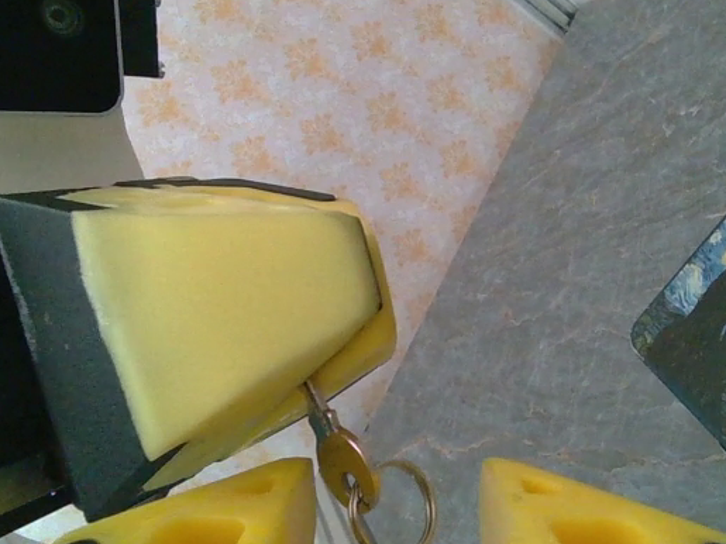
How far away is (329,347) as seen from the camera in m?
0.07

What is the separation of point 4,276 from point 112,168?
0.152ft

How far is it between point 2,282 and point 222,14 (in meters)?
0.66

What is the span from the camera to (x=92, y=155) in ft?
0.47

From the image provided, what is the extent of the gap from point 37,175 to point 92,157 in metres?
0.01

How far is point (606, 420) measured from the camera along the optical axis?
375 millimetres

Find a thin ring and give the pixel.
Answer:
(396, 513)

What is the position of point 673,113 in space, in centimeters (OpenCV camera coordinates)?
(26.9, -13.8, 45.9)

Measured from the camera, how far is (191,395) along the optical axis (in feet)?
0.24

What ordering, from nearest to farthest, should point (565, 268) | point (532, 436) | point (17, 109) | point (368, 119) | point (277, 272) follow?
point (277, 272) → point (17, 109) → point (532, 436) → point (565, 268) → point (368, 119)

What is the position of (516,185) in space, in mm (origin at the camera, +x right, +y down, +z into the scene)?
(185, -104, 653)

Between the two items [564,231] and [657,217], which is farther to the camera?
[564,231]

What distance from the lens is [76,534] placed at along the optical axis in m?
0.07

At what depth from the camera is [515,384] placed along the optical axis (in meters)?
0.48

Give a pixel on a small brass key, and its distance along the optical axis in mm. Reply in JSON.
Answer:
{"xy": [341, 461], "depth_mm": 89}

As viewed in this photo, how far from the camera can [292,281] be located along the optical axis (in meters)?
0.07

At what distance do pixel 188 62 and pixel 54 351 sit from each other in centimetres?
66.6

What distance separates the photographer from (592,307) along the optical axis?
44.0 cm

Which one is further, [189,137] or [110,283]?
[189,137]
